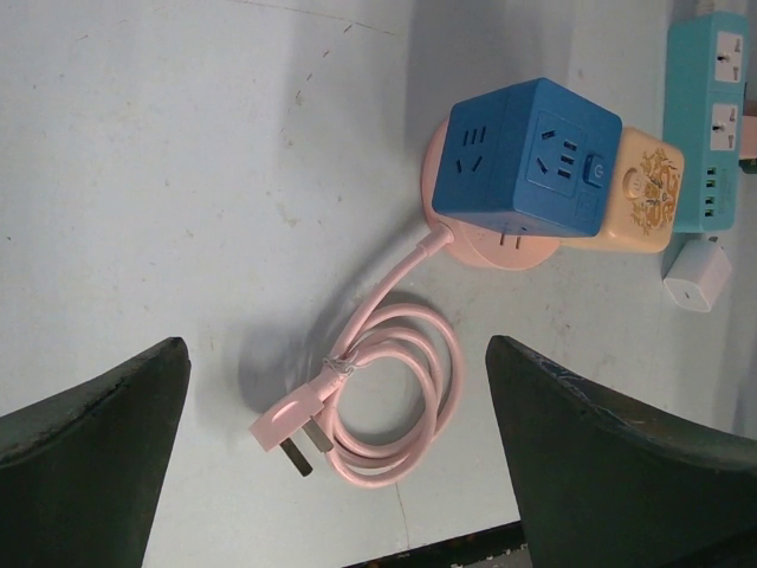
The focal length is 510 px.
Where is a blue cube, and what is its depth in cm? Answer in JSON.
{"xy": [531, 144], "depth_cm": 21.6}
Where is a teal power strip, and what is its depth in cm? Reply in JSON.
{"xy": [709, 38], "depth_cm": 36.1}
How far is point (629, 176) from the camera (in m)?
0.246
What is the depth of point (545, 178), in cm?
22.1
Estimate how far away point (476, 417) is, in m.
0.339
